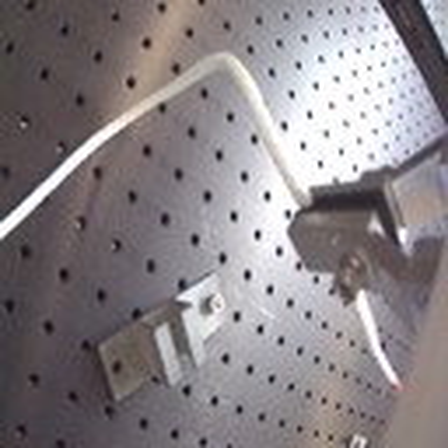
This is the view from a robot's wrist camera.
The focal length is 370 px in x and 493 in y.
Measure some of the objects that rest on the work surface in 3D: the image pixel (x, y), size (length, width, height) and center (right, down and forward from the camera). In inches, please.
- metal bracket: [155, 344], [3.5, 1.3, 1.1], [-1.2, 2.2, 8.8] in

